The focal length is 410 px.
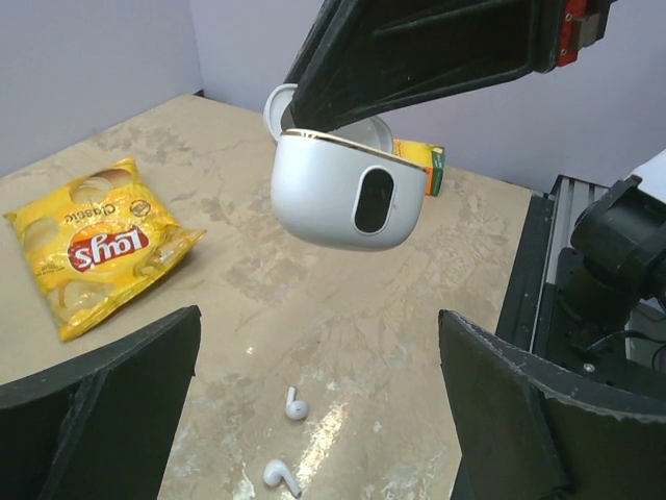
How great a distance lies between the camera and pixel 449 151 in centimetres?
70.8

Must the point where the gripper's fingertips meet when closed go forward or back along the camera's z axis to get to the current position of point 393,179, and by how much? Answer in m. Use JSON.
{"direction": "back", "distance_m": 0.026}

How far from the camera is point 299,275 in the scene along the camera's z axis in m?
0.469

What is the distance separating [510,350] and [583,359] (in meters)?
0.358

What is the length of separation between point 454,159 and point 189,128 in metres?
0.475

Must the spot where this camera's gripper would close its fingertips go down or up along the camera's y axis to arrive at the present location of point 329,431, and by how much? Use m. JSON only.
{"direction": "down", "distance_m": 0.125}

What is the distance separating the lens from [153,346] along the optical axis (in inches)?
4.30

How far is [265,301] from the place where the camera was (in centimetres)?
43.8

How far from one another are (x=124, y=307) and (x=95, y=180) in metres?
0.198

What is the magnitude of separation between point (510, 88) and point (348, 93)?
575 mm

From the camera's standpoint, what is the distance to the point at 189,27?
0.798 metres

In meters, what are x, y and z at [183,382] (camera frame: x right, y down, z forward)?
(-0.051, 0.042, 0.132)

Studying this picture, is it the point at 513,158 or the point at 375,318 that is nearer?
the point at 375,318

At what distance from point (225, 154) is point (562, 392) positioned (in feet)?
2.156

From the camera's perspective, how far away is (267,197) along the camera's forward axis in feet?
1.904

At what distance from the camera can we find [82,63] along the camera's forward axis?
25.17 inches

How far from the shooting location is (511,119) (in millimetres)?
631

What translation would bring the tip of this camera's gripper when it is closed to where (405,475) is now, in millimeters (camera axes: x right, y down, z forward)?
(60, 150, 168)

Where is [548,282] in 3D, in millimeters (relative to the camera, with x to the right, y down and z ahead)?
(248, 35, 477)

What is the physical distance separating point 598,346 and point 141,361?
1.406 ft

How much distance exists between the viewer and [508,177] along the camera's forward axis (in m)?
0.688

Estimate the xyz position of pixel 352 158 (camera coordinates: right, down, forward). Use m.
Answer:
(0.004, -0.026, 0.113)

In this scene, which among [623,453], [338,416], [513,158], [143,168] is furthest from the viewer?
[513,158]

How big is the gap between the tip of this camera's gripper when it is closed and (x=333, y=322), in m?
0.278

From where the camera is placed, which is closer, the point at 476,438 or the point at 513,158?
the point at 476,438

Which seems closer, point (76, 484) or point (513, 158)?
point (76, 484)

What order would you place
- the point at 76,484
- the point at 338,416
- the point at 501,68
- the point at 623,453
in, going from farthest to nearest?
1. the point at 338,416
2. the point at 501,68
3. the point at 76,484
4. the point at 623,453
